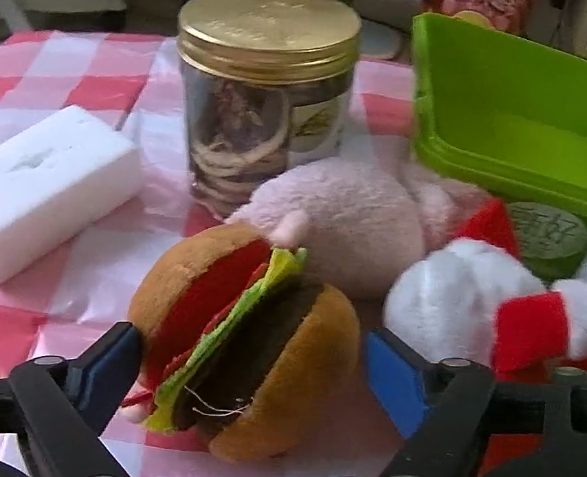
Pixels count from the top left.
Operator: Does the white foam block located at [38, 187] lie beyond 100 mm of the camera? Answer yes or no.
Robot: Yes.
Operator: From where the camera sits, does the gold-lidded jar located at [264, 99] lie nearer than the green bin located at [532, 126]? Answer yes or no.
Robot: Yes.
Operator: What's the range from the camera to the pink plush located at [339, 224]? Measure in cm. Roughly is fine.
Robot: Approximately 19 cm.
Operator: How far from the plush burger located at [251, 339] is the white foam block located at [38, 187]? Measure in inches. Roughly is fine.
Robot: Approximately 6 in.
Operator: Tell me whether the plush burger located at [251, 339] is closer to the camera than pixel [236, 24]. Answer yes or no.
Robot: Yes.
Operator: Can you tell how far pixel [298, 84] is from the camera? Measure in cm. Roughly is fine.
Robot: Approximately 20 cm.
